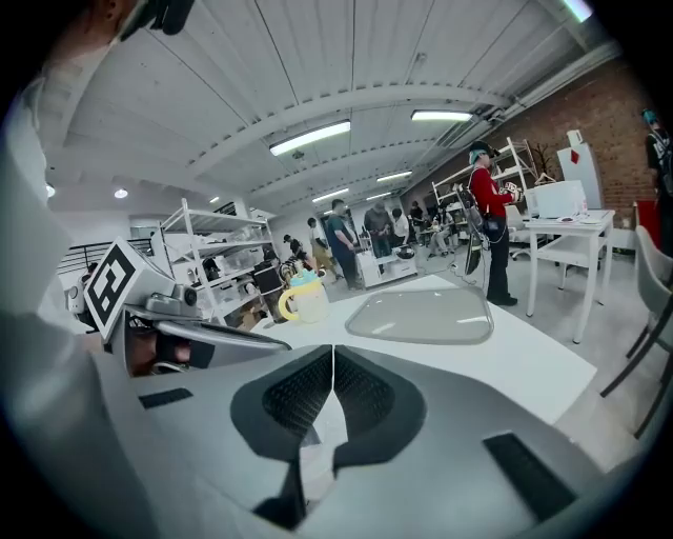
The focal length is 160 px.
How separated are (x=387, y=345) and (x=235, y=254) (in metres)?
2.653

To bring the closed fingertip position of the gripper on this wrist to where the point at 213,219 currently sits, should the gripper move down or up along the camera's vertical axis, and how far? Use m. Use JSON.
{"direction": "up", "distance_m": 0.731}

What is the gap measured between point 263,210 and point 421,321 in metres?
5.255

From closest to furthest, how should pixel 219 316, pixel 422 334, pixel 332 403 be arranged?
pixel 332 403
pixel 422 334
pixel 219 316

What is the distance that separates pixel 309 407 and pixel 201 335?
0.094 metres

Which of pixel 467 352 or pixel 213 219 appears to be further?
pixel 213 219

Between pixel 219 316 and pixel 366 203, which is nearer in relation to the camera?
pixel 219 316

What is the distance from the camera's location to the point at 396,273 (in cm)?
262.4

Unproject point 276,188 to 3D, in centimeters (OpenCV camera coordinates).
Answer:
(-154.0, -202.6, 371.6)

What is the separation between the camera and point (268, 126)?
1635 millimetres

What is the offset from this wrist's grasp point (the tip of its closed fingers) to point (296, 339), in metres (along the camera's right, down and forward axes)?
(-0.114, 0.166, 0.346)

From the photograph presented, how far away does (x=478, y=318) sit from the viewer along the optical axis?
0.875ft

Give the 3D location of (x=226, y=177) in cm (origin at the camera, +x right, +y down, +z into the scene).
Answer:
(-224.2, -185.2, 263.0)

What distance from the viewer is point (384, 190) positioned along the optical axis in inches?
190.17

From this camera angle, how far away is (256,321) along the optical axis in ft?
6.549

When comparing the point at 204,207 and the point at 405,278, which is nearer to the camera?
the point at 405,278

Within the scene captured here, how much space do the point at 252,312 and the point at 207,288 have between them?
2.442ft

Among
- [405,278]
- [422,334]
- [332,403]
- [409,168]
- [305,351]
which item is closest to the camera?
[305,351]

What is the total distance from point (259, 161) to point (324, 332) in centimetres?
344.0

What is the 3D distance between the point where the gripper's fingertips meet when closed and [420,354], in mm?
251

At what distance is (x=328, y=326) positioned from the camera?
1.570ft

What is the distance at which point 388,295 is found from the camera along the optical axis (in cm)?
55.3

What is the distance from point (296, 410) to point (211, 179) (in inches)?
152.52

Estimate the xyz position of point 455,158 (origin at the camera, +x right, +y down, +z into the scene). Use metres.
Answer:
(3.193, -2.904, 3.133)

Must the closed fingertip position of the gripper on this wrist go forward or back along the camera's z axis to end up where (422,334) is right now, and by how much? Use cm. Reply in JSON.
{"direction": "forward", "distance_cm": 19.7}

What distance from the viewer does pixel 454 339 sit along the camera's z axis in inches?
9.87

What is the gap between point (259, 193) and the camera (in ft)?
12.105
